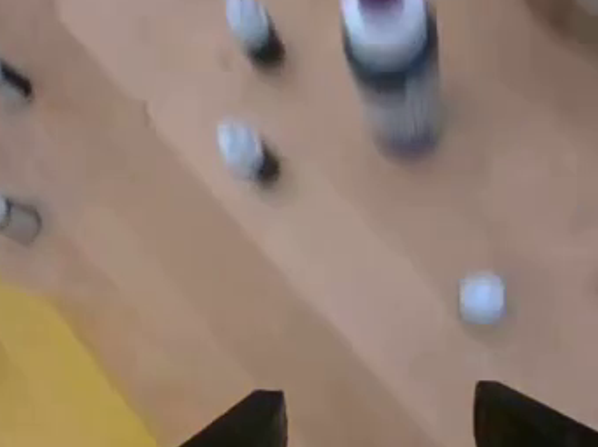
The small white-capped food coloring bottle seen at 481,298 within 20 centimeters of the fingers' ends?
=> yes
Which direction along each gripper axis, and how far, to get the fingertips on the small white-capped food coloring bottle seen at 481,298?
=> right by 5.0 centimeters, down by 2.1 centimeters, forward by 11.7 centimeters
